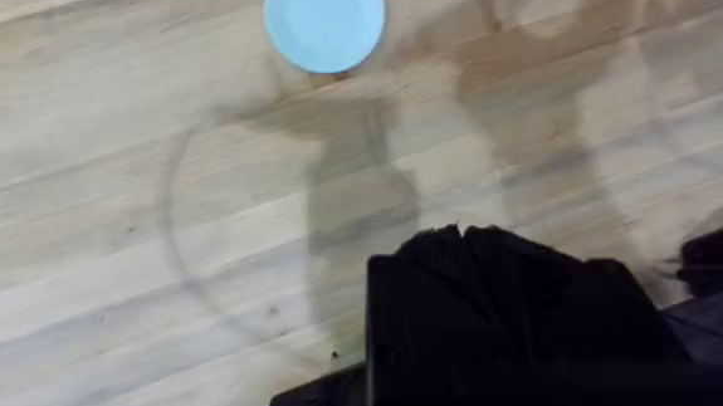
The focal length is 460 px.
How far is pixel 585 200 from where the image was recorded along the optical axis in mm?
509

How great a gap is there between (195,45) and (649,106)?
0.480m

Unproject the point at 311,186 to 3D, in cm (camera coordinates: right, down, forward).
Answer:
(-5.1, -1.7, 46.5)

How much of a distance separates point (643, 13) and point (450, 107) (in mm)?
232

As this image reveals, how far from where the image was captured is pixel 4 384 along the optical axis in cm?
44.4

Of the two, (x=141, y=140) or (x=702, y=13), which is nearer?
(x=141, y=140)

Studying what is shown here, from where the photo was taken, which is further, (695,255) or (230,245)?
(695,255)

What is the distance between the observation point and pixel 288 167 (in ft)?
1.508

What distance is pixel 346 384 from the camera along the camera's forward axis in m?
0.478

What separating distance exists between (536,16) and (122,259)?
484mm

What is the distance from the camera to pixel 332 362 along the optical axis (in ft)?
1.611

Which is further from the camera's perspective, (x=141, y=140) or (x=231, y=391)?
(x=231, y=391)

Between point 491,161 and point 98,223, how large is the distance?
0.400 m

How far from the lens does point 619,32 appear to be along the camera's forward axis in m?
0.489

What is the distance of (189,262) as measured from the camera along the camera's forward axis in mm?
457

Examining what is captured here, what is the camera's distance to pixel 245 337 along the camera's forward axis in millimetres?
473

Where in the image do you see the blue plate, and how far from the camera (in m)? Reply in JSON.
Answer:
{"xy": [325, 19], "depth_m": 0.442}

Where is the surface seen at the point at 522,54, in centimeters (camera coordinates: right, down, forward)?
(16.7, -15.4, 47.8)
